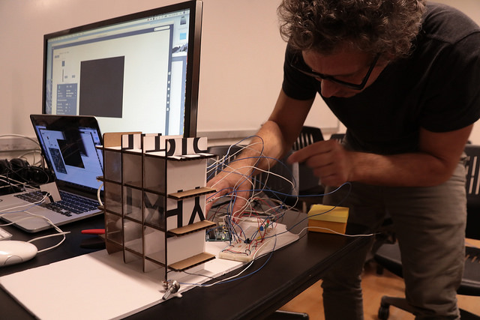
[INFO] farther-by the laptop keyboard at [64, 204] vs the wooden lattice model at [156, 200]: 13.6 in.
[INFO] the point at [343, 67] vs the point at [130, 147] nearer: The point at [130, 147].
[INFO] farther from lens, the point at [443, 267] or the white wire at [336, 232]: The point at [443, 267].
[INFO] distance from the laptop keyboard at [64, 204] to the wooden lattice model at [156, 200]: 17.5 in.
